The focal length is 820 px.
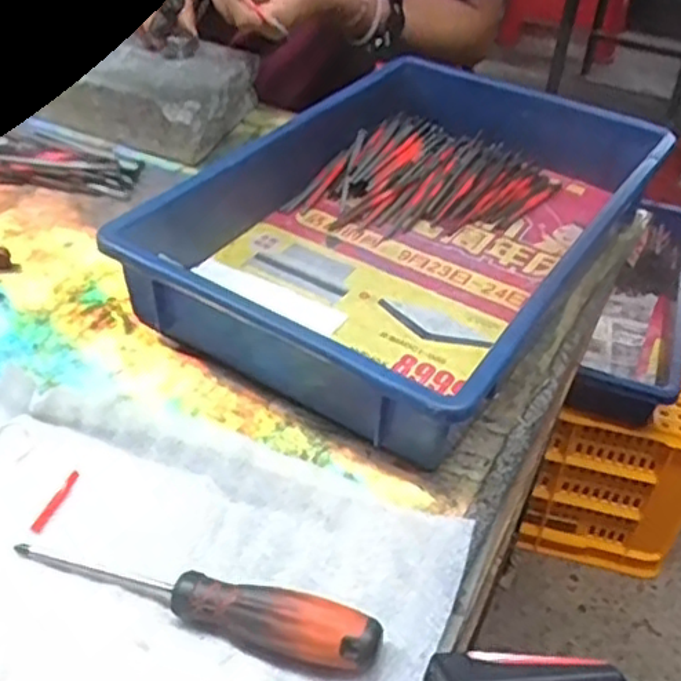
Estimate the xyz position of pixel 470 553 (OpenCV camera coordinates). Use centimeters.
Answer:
(7.3, 12.0, 45.6)

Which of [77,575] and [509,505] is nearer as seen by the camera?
[77,575]

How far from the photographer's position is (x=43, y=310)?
2.029 ft

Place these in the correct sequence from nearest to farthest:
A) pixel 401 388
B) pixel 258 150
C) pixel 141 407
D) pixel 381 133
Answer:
pixel 401 388
pixel 141 407
pixel 258 150
pixel 381 133

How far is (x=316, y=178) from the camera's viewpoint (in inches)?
29.61

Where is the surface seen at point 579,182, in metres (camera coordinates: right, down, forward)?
(0.233, -0.154, 0.791)

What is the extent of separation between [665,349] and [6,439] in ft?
2.705

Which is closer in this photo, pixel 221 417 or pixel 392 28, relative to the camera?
pixel 221 417

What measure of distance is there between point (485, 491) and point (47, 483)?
261 mm

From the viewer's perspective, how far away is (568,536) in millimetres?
1118

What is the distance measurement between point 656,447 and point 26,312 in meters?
0.728

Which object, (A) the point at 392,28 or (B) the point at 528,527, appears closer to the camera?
(A) the point at 392,28

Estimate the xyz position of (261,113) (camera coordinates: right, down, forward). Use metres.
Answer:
(-0.084, -0.242, 0.877)

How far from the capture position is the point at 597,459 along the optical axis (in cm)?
101.1

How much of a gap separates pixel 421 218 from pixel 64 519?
15.84 inches

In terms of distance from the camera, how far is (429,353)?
1.933 feet

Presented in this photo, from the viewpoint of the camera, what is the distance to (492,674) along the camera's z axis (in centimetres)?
29.2

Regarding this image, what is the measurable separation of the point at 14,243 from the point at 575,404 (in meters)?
0.634

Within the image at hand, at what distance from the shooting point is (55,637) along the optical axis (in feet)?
1.377

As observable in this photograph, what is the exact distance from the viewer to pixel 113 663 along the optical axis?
41.7 centimetres

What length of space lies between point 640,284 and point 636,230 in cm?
46.8

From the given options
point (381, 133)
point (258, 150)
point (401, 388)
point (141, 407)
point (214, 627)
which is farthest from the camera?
point (381, 133)

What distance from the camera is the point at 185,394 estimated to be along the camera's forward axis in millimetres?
550
